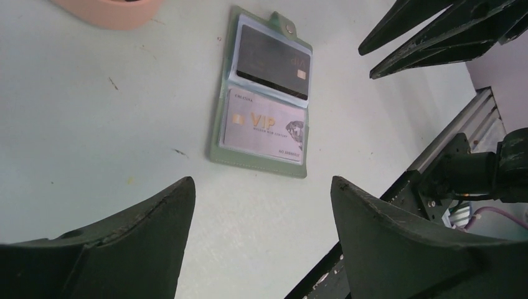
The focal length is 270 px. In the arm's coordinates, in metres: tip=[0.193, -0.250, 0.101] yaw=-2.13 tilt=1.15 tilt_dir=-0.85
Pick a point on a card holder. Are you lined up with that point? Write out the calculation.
Card holder: pixel (281, 86)
Going straight down, the gripper lands at: (205, 188)
Gap right in the picture ≈ 0.068 m
Gap up in the picture ≈ 0.102 m
Picture right, in the arm's axes = (cos(yaw), sin(yaw)) = (cos(-2.13), sin(-2.13)) = (-0.531, -0.848)
Picture up, in the arm's axes = (-sin(yaw), cos(yaw)) = (0.848, -0.531)
Move = gap right · picture right + gap up · picture up = 0.068 · (-0.531, -0.848) + 0.102 · (0.848, -0.531) = (0.050, -0.112) m
Goal = tip + move = (0.193, -0.250) + (0.050, -0.112) = (0.243, -0.362) m
Length of the move = √(0.050² + (-0.112)²) = 0.123 m
Lined up (within 0.02 m)? 0.123 ≥ 0.02, so no
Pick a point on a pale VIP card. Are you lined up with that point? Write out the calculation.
Pale VIP card: pixel (264, 123)
Going straight down, the gripper lands at: (205, 188)
Gap right in the picture ≈ 0.052 m
Gap up in the picture ≈ 0.063 m
Picture right, in the arm's axes = (cos(yaw), sin(yaw)) = (cos(-2.13), sin(-2.13)) = (-0.531, -0.848)
Picture up, in the arm's axes = (-sin(yaw), cos(yaw)) = (0.848, -0.531)
Move = gap right · picture right + gap up · picture up = 0.052 · (-0.531, -0.848) + 0.063 · (0.848, -0.531) = (0.026, -0.078) m
Goal = tip + move = (0.193, -0.250) + (0.026, -0.078) = (0.219, -0.328) m
Length of the move = √(0.026² + (-0.078)²) = 0.082 m
Lined up (within 0.02 m)? 0.082 ≥ 0.02, so no
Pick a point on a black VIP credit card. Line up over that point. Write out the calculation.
Black VIP credit card: pixel (274, 65)
Going straight down, the gripper lands at: (205, 188)
Gap right in the picture ≈ 0.060 m
Gap up in the picture ≈ 0.123 m
Picture right, in the arm's axes = (cos(yaw), sin(yaw)) = (cos(-2.13), sin(-2.13)) = (-0.531, -0.848)
Picture up, in the arm's axes = (-sin(yaw), cos(yaw)) = (0.848, -0.531)
Move = gap right · picture right + gap up · picture up = 0.060 · (-0.531, -0.848) + 0.123 · (0.848, -0.531) = (0.072, -0.116) m
Goal = tip + move = (0.193, -0.250) + (0.072, -0.116) = (0.265, -0.366) m
Length of the move = √(0.072² + (-0.116)²) = 0.137 m
Lined up before moving (within 0.02 m)? 0.137 ≥ 0.02, so no
